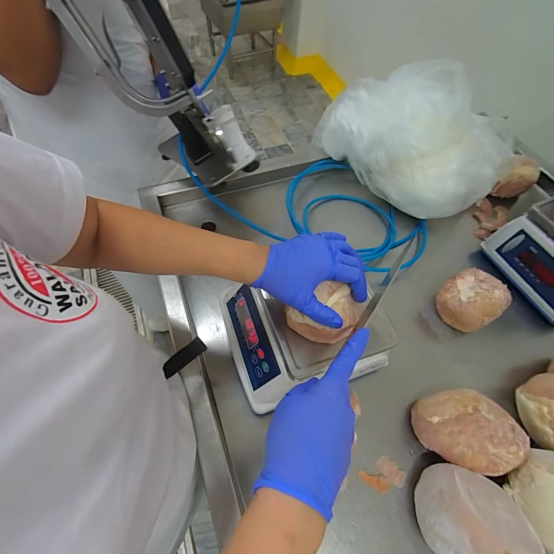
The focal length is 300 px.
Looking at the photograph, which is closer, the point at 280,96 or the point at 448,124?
the point at 448,124

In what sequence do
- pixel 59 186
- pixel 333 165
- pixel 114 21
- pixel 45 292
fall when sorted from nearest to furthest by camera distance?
pixel 45 292
pixel 59 186
pixel 114 21
pixel 333 165

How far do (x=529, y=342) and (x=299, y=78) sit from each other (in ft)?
8.20

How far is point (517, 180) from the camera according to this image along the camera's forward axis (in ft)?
2.46

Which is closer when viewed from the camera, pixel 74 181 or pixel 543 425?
pixel 74 181

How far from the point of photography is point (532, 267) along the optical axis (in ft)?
2.03

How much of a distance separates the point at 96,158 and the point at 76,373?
65.1 centimetres

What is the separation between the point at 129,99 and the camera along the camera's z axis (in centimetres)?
50.7

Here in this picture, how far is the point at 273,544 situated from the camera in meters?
0.20

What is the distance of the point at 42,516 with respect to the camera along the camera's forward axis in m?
0.16

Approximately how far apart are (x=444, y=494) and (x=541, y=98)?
55.35 inches

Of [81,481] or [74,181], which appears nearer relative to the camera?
[81,481]

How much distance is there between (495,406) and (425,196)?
43.5 centimetres

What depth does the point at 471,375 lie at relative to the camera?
58.5 cm

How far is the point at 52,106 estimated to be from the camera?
1.963 ft

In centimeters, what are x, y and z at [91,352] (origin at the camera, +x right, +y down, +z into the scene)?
(-13.4, 5.4, 21.7)

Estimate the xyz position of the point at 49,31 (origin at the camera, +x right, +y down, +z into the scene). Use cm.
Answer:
(-32.4, -34.9, 42.9)

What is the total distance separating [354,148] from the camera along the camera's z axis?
0.69m

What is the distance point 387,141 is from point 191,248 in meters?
0.51

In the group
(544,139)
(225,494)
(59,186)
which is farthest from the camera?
(544,139)

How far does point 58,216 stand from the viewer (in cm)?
28.4

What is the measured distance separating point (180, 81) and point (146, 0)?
0.10 meters

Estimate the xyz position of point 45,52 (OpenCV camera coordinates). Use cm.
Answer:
(-34.3, -33.3, 44.7)
